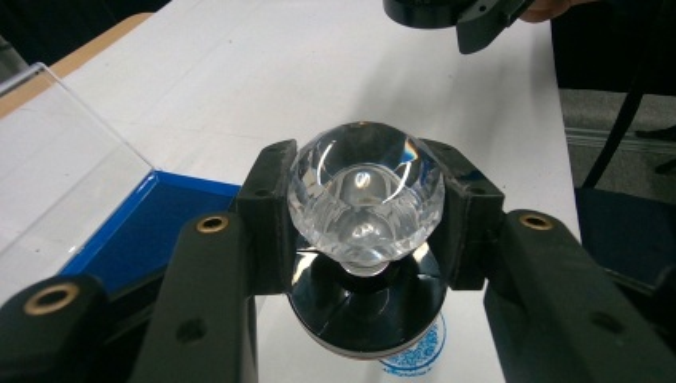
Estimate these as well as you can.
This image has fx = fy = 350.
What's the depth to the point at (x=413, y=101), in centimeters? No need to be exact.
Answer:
28 centimeters
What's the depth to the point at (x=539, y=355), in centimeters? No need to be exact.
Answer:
5 centimeters
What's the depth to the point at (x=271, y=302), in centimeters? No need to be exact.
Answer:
18 centimeters
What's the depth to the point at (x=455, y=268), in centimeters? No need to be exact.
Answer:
8 centimeters
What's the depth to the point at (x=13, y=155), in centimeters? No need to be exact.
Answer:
30 centimeters
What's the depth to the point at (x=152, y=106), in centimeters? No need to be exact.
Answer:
32 centimeters
